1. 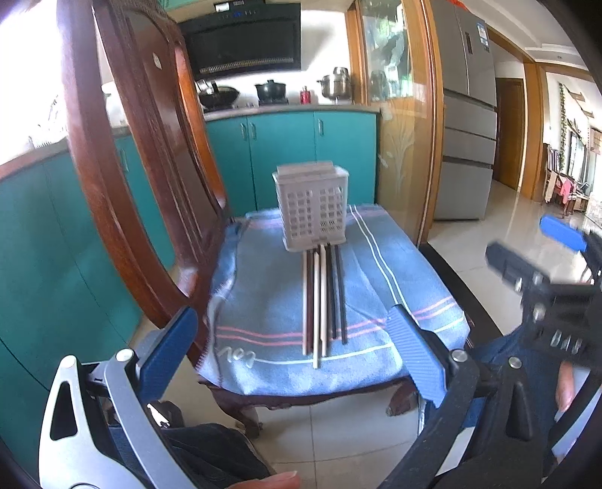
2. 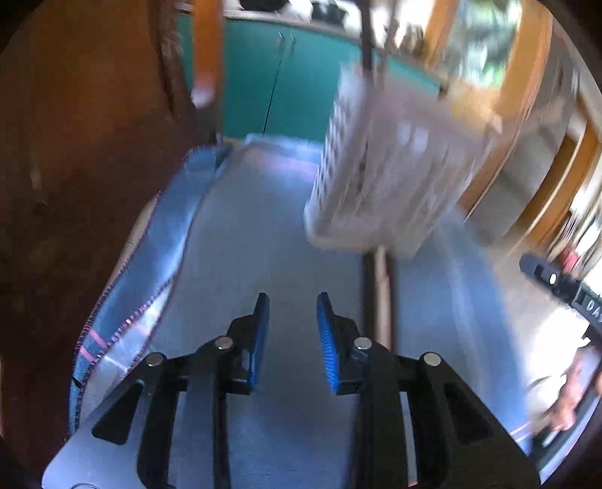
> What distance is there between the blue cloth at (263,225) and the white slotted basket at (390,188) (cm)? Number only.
11.8
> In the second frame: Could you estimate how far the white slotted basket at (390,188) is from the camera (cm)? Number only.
17.1
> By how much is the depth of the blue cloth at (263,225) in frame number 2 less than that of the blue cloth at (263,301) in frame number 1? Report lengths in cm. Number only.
14.0
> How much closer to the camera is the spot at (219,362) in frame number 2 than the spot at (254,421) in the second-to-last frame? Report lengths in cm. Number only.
32.9
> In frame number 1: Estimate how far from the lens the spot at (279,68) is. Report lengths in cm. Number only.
145.5
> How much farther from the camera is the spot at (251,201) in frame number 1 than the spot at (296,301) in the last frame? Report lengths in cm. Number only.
137.3
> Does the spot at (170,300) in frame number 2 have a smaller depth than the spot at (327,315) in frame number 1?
yep
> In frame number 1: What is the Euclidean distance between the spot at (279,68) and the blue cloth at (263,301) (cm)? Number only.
184.1
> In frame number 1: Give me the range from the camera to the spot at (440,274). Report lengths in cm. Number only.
101.5
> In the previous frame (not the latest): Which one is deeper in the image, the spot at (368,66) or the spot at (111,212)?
spot at (368,66)
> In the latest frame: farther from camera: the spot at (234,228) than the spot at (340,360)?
yep
